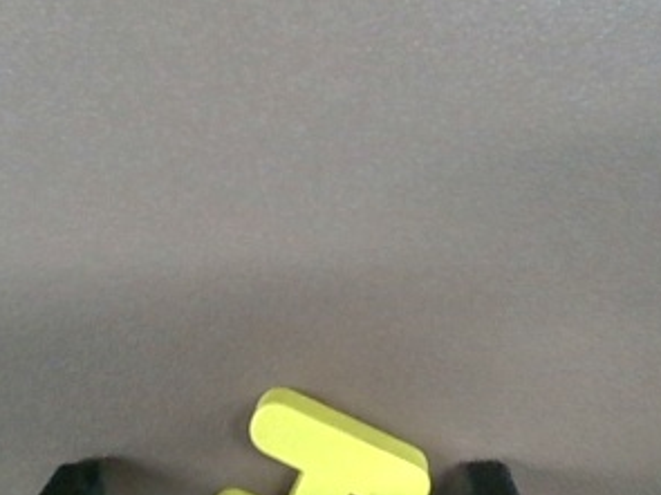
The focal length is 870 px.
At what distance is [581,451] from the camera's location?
153 millimetres

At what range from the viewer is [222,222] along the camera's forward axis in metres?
0.151

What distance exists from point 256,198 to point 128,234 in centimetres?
2.3

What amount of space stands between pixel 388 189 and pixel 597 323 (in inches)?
1.68

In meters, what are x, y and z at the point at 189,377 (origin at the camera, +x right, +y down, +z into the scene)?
(-0.025, 0.023, 0.155)

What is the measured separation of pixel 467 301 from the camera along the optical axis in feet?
0.494

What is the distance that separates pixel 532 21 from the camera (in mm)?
143

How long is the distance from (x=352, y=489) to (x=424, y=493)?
0.012 meters

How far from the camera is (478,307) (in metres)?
0.151

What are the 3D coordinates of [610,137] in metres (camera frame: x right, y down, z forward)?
(0.047, -0.019, 0.145)

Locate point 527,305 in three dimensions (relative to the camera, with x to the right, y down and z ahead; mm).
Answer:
(34, 10, 150)

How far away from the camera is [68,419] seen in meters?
0.157

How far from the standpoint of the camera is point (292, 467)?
0.156 metres

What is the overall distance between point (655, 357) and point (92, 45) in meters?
0.111

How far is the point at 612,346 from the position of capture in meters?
0.150

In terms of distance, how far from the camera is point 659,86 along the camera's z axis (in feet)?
0.471

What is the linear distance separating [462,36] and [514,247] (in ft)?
0.121
